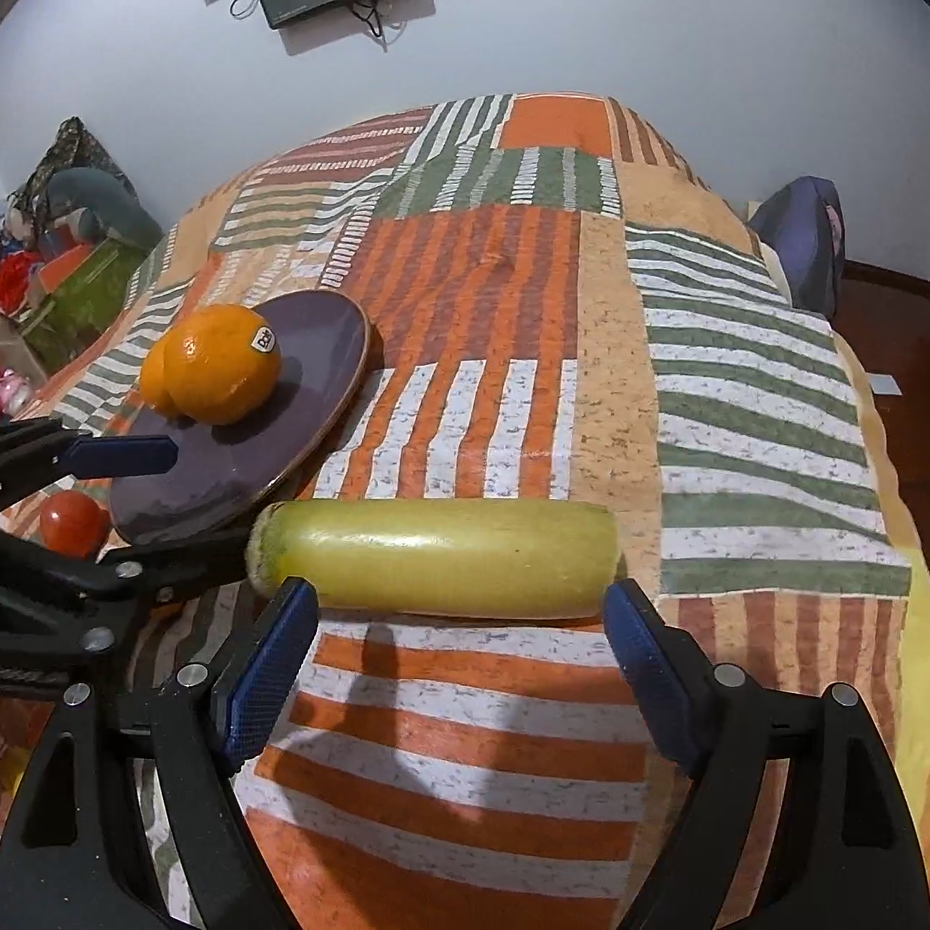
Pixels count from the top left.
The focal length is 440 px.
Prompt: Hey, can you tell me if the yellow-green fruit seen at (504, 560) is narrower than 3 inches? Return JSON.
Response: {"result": true}

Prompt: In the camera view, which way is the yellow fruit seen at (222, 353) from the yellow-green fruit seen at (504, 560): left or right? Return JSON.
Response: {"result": "left"}

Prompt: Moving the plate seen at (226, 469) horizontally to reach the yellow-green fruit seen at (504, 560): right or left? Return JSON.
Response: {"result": "right"}

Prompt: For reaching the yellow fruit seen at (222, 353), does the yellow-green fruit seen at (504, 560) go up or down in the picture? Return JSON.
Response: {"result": "up"}

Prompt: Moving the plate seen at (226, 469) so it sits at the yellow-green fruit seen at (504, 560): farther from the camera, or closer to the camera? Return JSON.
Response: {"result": "closer"}

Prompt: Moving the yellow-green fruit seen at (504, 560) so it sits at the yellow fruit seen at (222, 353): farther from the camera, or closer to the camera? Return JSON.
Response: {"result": "farther"}

